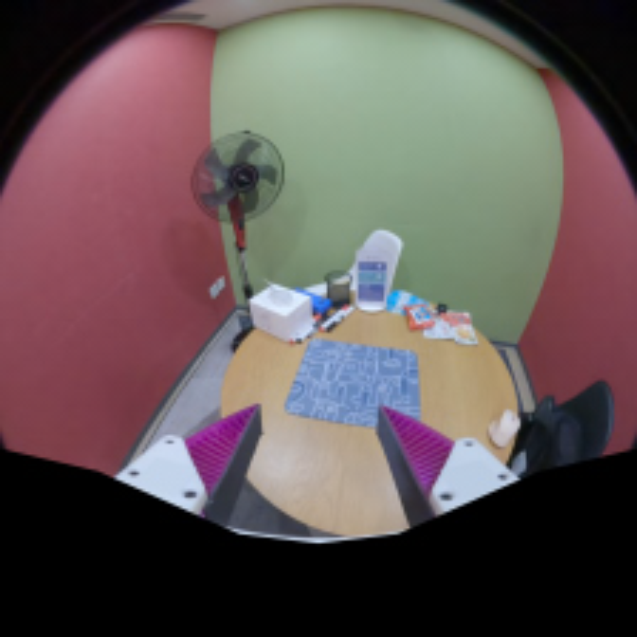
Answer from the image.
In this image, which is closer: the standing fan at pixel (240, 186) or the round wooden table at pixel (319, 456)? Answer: The closer one is the round wooden table.
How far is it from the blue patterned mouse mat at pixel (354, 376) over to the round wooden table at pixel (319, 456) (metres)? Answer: I'd say 0.220 metres.
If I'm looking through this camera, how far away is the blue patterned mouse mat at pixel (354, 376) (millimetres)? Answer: Estimated at 591 millimetres.
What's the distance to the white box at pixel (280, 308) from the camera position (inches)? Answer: I'd say 26.4 inches.
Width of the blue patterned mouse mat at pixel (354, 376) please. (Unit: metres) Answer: I'd estimate 0.297 metres.
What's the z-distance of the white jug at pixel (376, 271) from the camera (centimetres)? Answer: 74.6 centimetres from the camera.
